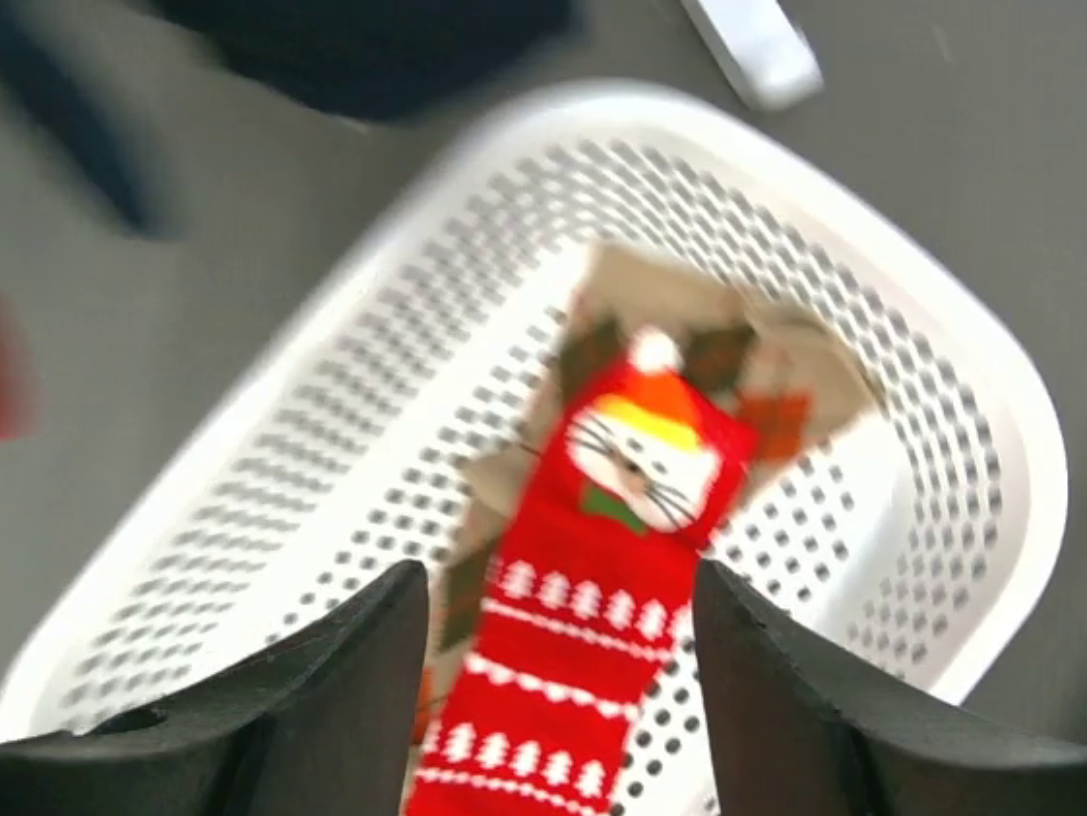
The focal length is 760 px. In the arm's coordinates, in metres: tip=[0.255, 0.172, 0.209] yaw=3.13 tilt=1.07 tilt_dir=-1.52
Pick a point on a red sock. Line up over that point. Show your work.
Red sock: pixel (586, 611)
Spot straight below the gripper: (606, 598)
Offset right in the image ≈ -0.009 m
Offset up in the image ≈ -0.005 m
Image right, in the arm's axes = (cos(yaw), sin(yaw)) = (cos(3.13), sin(3.13)) = (-1.000, 0.012)
Image up, in the arm's axes = (-sin(yaw), cos(yaw)) = (-0.012, -1.000)
Move = offset right × image right + offset up × image up = -0.009 × (-1.000, 0.012) + (-0.005) × (-0.012, -1.000) = (0.009, 0.005) m
New position = tip + move = (0.255, 0.172) + (0.009, 0.005) = (0.264, 0.177) m
Length of the move = √(0.009² + 0.005²) = 0.010 m
Lined up before the move (within 0.02 m)? 0.010 < 0.02, so yes
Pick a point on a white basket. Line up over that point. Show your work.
White basket: pixel (909, 541)
Spot straight below the gripper: (606, 598)
Offset right in the image ≈ 0.116 m
Offset up in the image ≈ 0.021 m
Image right, in the arm's axes = (cos(yaw), sin(yaw)) = (cos(3.13), sin(3.13)) = (-1.000, 0.012)
Image up, in the arm's axes = (-sin(yaw), cos(yaw)) = (-0.012, -1.000)
Move = offset right × image right + offset up × image up = 0.116 × (-1.000, 0.012) + 0.021 × (-0.012, -1.000) = (-0.116, -0.020) m
New position = tip + move = (0.255, 0.172) + (-0.116, -0.020) = (0.139, 0.152) m
Length of the move = √((-0.116)² + (-0.020)²) = 0.118 m
Lined up before the move (within 0.02 m)? 0.118 ≥ 0.02, so no
